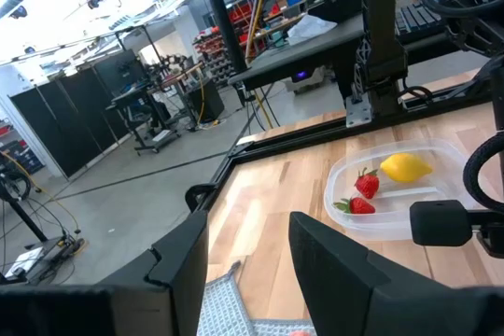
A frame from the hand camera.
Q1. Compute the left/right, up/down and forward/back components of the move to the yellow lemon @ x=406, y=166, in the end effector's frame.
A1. 0.256 metres right, then 0.086 metres down, then 0.315 metres forward

